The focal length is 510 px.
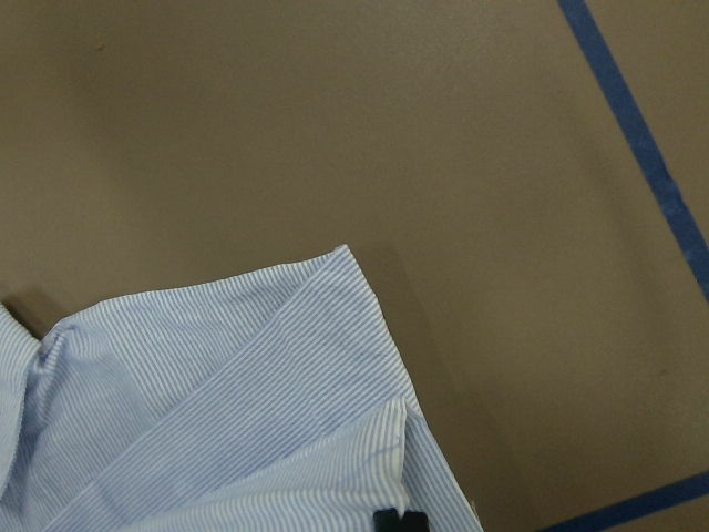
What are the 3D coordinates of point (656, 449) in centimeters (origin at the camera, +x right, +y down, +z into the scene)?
(13.4, 8.3, 22.9)

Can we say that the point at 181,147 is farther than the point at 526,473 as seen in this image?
Yes

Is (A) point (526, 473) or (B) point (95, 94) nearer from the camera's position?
(A) point (526, 473)

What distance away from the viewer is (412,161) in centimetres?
24.4

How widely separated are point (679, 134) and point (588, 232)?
5.5 centimetres

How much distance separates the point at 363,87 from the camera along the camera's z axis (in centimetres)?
24.8

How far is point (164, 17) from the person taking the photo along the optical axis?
0.269 meters

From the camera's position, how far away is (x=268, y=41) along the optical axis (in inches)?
10.16

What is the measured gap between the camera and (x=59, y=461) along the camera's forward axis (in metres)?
0.288

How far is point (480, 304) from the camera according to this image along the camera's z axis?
24.1 cm

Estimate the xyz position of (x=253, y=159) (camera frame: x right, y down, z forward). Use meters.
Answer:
(-0.053, -0.054, 0.262)

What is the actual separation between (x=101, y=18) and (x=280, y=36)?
0.105 m

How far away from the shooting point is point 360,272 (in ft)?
0.789

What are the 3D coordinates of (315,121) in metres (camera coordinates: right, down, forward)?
(-0.020, -0.071, 0.254)

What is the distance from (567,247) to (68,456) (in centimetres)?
28.7

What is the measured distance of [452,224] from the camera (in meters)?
0.242

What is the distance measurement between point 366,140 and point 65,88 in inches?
6.84

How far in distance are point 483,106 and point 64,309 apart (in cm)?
25.0

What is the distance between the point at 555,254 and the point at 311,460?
13.9 cm

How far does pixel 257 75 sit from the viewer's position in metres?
0.260

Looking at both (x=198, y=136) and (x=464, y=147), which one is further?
(x=198, y=136)
